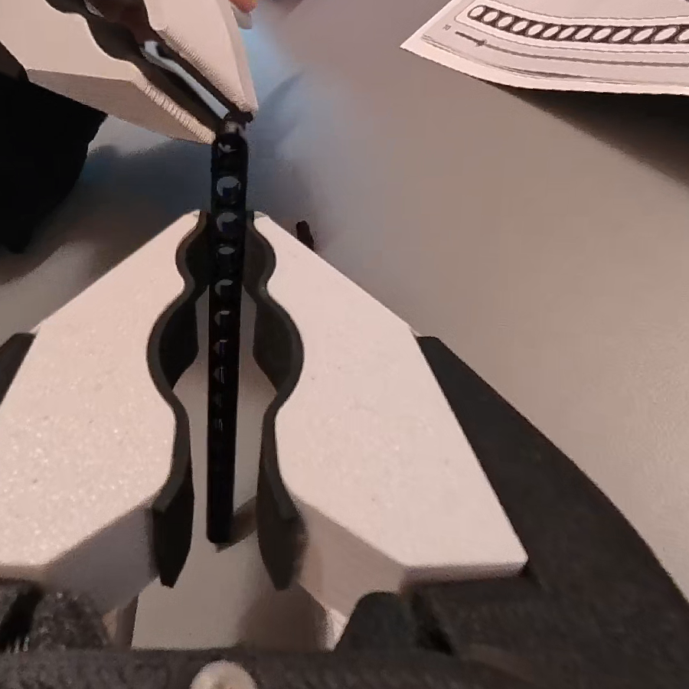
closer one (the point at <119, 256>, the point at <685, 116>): the point at <685, 116>
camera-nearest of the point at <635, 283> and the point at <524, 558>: the point at <524, 558>
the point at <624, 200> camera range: 18.0 cm
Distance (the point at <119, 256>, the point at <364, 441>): 23.6 cm
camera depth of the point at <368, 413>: 8.5 cm
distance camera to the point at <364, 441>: 8.1 cm
